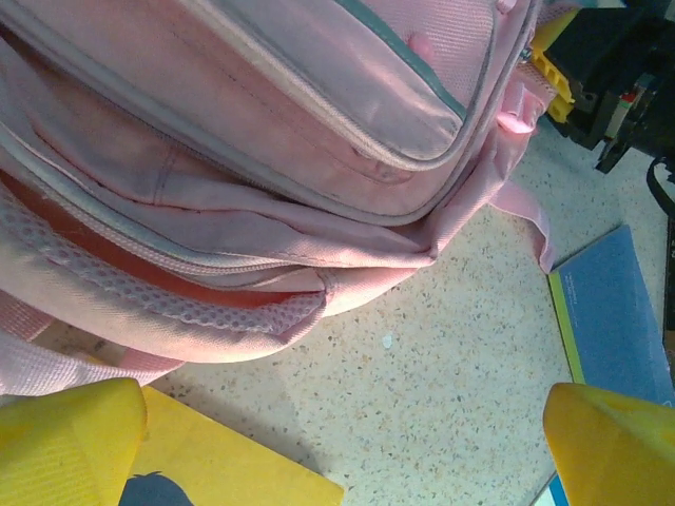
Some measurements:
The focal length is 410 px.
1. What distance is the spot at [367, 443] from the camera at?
231 millimeters
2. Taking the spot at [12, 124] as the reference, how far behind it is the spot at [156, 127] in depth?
30 millimeters
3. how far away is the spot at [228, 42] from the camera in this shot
136 millimeters
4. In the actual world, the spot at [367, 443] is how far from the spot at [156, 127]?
194 millimeters
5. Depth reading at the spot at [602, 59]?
250 millimeters
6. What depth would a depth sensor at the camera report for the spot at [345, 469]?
223 millimeters
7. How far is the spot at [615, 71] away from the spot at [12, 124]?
304 millimeters
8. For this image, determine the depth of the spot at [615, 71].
250 millimeters
